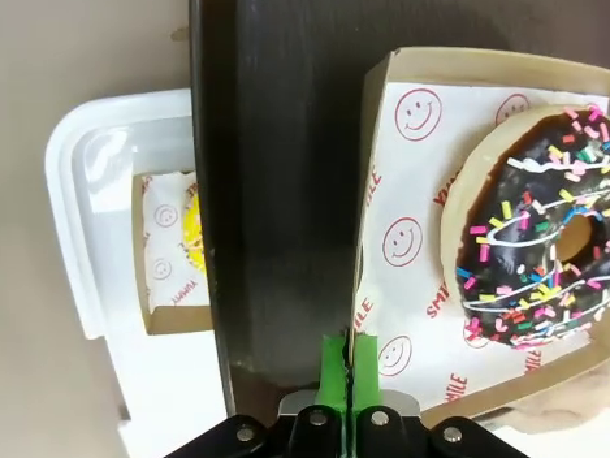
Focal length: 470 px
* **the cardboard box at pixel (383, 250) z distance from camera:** 0.17 meters.
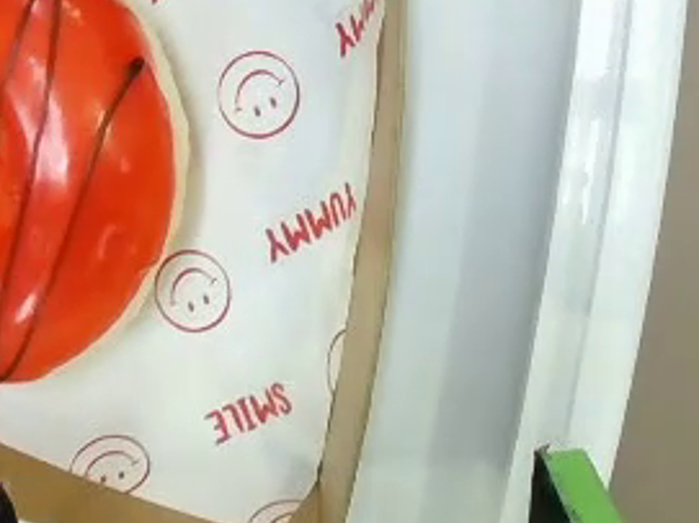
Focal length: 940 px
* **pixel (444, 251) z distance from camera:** 0.19 meters.
